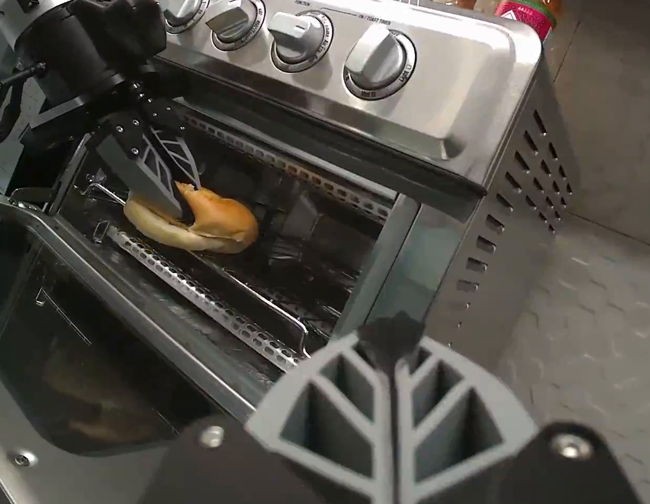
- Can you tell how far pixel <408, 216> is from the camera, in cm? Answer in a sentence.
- The camera is separated from pixel <408, 216> by 31.5 centimeters.
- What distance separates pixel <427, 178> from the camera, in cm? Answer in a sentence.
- The estimated depth of pixel <427, 178> from the camera is 30.9 centimeters.
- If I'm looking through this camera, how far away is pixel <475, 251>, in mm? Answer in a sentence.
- In camera coordinates, pixel <475, 251> has a depth of 324 millimeters.
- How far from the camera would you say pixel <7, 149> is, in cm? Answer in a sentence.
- The estimated depth of pixel <7, 149> from the camera is 52.3 centimeters.
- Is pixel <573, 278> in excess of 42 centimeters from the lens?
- Yep
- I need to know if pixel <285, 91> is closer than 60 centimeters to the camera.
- Yep
